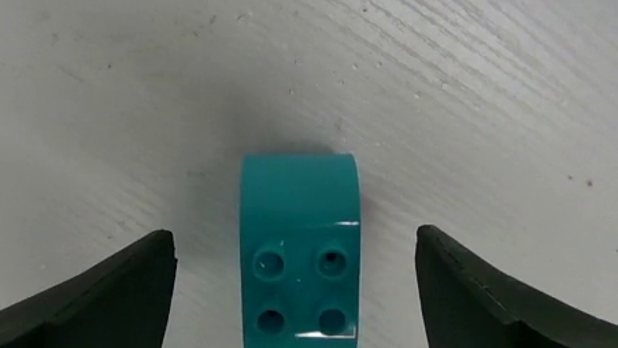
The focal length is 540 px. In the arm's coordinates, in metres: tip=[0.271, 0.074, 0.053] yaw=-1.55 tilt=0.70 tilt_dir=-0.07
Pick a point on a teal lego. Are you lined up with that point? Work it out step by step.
Teal lego: at (300, 199)
Where the gripper would land if lowered straight down: (294, 239)
Gap right in the picture ≈ 0.001 m
Gap up in the picture ≈ 0.012 m
Picture right, in the arm's axes = (cos(yaw), sin(yaw)) = (cos(-1.55), sin(-1.55)) = (0.021, -1.000)
Picture up, in the arm's axes = (-sin(yaw), cos(yaw)) = (1.000, 0.021)
Move = gap right × picture right + gap up × picture up = 0.001 × (0.021, -1.000) + 0.012 × (1.000, 0.021) = (0.012, -0.001) m
New position = tip + move = (0.271, 0.074) + (0.012, -0.001) = (0.283, 0.073) m
Length of the move = √(0.012² + (-0.001)²) = 0.012 m
Lined up (within 0.02 m)? 0.012 < 0.02, so yes
